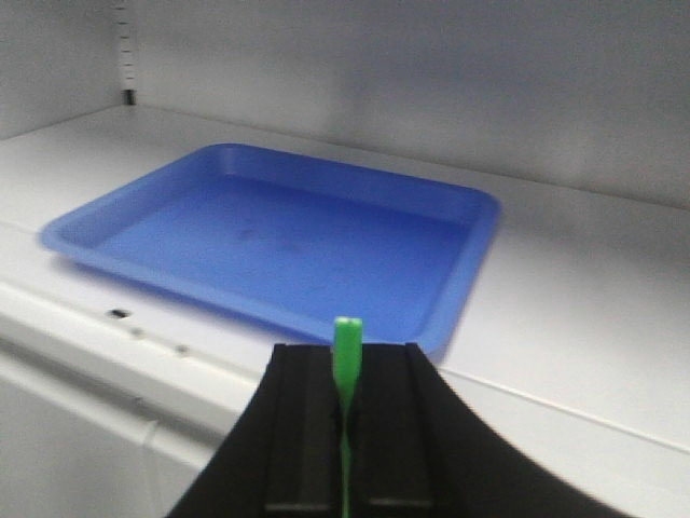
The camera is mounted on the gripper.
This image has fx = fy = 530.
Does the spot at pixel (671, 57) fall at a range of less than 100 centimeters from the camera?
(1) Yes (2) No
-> 1
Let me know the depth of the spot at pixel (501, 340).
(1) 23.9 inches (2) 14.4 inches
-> 2
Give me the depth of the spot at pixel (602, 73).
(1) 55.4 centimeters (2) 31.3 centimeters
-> 1
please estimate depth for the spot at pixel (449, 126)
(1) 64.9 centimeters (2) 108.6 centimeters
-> 1
